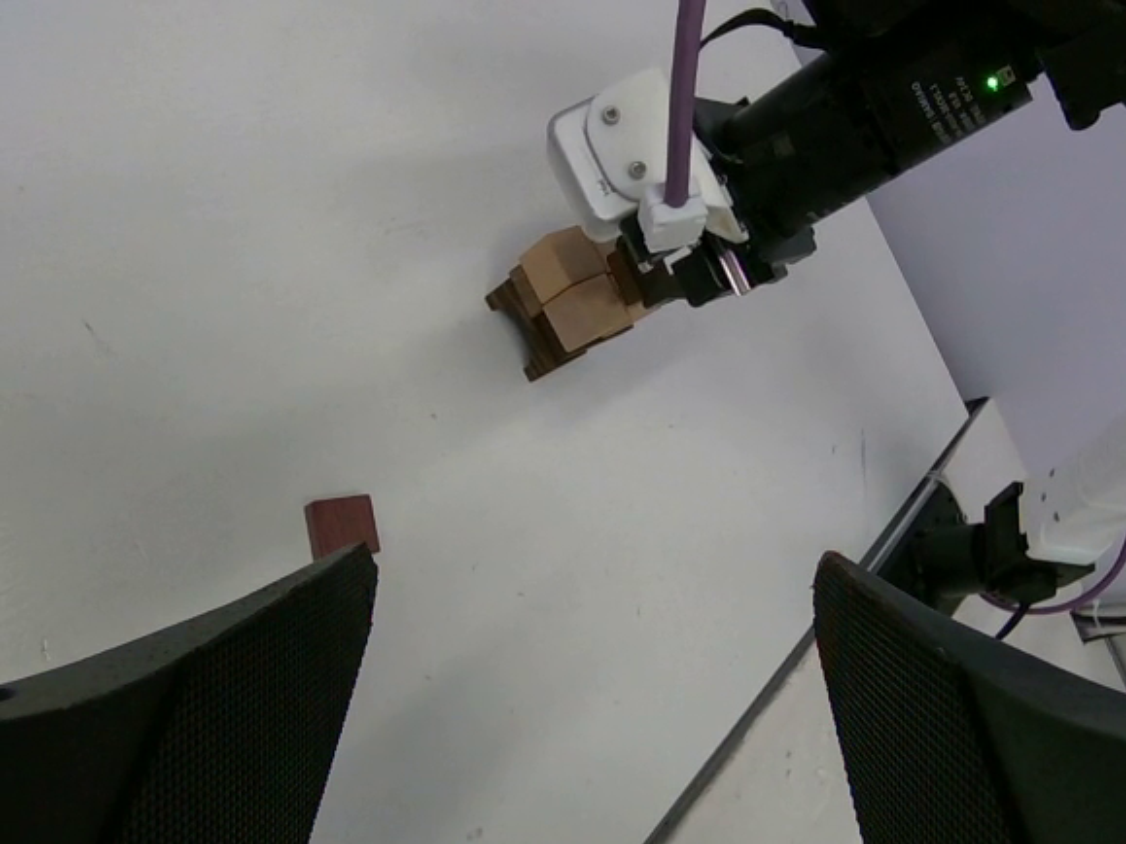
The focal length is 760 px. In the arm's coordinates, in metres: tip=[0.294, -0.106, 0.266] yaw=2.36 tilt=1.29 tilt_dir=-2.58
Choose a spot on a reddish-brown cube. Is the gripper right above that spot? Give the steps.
Reddish-brown cube: pixel (339, 524)
Where the gripper would land: (260, 654)
Error right in the picture: about 0.023 m
Error up in the picture: about 0.062 m
Picture right, in the arm's axes = (cos(yaw), sin(yaw)) = (cos(2.36), sin(2.36)) = (-0.710, 0.704)
Picture up, in the arm's axes = (-sin(yaw), cos(yaw)) = (-0.704, -0.710)
Move = error right * picture right + error up * picture up = 0.023 * (-0.710, 0.704) + 0.062 * (-0.704, -0.710) = (-0.060, -0.028) m
Target = tip + move = (0.294, -0.106) + (-0.060, -0.028) = (0.234, -0.134) m
Length of the move = sqrt((-0.060)^2 + (-0.028)^2) = 0.066 m
Lined up (within 0.02 m)? 0.066 >= 0.02, so no
